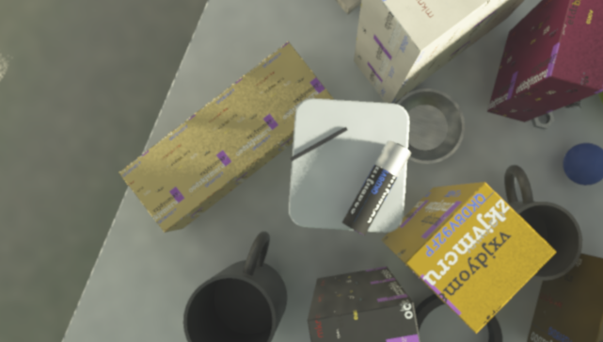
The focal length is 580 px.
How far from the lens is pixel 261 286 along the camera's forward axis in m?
0.494

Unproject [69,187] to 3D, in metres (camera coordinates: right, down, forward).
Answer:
(-0.379, 0.026, 0.971)

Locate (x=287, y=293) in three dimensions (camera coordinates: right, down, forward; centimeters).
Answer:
(-1.5, 12.7, 60.7)

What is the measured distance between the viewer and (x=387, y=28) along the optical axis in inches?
16.23

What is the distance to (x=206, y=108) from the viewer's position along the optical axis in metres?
0.552

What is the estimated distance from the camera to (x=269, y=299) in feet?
1.619

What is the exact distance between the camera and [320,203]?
410 mm

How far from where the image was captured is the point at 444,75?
0.607 metres

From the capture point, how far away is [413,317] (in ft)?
1.296

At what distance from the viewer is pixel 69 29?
2.567ft

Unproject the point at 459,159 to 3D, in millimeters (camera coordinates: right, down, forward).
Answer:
(165, -12, 603)

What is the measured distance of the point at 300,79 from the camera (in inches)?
21.58
